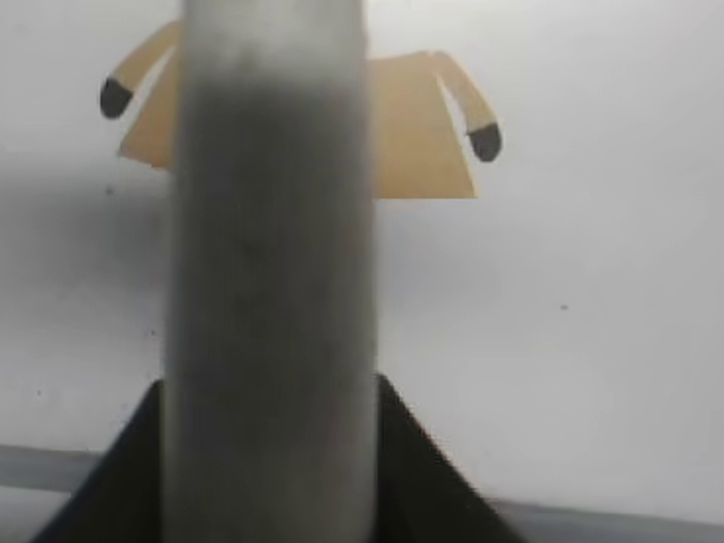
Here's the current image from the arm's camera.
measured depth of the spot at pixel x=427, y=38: 15.9 centimeters.
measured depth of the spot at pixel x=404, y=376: 17.5 centimeters.
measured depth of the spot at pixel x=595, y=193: 16.7 centimeters.
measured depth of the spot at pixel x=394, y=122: 16.2 centimeters.
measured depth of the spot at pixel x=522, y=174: 16.5 centimeters.
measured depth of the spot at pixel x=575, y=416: 17.8 centimeters.
